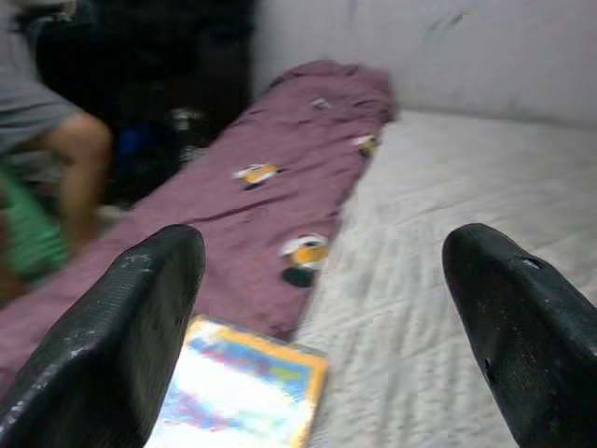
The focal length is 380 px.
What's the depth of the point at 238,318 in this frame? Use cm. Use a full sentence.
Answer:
From where the picture was taken, the point at 238,318 is about 49.8 cm away.
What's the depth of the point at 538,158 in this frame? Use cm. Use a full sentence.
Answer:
From where the picture was taken, the point at 538,158 is about 100.5 cm away.
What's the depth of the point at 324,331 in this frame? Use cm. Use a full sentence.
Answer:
From where the picture was taken, the point at 324,331 is about 52.3 cm away.
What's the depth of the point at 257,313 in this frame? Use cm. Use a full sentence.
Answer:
From where the picture was taken, the point at 257,313 is about 51.7 cm away.
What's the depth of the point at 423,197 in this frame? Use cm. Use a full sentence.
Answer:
From where the picture was taken, the point at 423,197 is about 83.0 cm away.
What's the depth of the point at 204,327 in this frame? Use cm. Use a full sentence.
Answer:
From where the picture was taken, the point at 204,327 is about 47.7 cm away.
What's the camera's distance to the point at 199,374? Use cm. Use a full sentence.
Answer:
The image puts the point at 199,374 at a depth of 43.5 cm.
